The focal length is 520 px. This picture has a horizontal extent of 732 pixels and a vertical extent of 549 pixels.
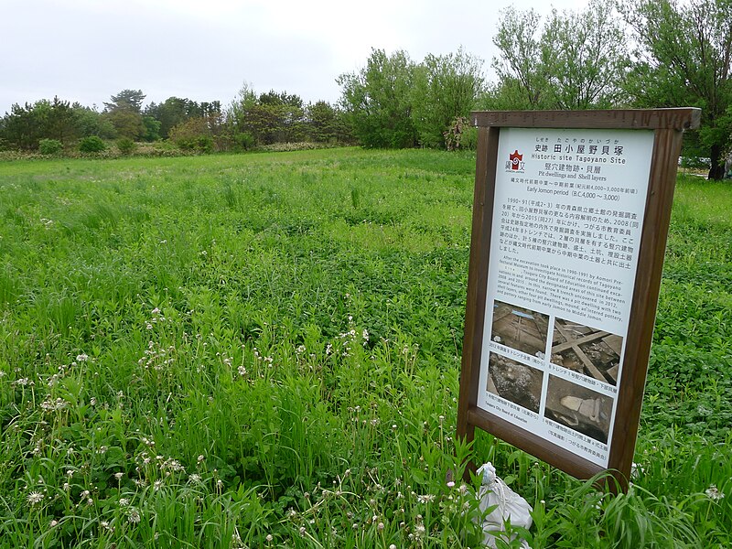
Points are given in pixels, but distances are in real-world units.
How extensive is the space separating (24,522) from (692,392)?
471 cm

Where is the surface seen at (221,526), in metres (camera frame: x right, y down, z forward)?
(-0.69, 1.20, 2.49)

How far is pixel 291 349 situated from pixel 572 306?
2.73 m

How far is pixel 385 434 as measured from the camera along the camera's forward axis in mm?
3484

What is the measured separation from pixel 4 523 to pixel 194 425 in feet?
3.38

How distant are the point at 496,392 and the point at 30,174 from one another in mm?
25322

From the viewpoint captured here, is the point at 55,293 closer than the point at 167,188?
Yes

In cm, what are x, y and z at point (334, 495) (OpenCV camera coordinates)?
(-17, 121, 285)

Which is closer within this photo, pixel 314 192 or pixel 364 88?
pixel 314 192

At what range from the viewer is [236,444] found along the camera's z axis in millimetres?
3305

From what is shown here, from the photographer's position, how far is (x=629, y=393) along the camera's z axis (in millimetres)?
2326

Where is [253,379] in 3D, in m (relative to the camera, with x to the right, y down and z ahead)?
(-0.88, 0.82, 4.08)

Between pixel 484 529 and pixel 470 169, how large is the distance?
2127 cm

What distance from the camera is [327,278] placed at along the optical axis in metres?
6.69

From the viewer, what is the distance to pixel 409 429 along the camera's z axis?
136 inches

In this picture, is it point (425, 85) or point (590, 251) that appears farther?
point (425, 85)

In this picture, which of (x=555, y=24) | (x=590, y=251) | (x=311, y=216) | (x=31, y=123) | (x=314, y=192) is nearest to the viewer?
(x=590, y=251)

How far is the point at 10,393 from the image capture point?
3791 mm

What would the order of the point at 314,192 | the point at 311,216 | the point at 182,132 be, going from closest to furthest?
1. the point at 311,216
2. the point at 314,192
3. the point at 182,132

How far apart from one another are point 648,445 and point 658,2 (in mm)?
27073

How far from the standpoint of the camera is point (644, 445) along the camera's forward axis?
10.6ft

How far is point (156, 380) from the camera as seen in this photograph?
4098 mm

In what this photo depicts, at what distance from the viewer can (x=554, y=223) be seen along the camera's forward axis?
2.54 meters
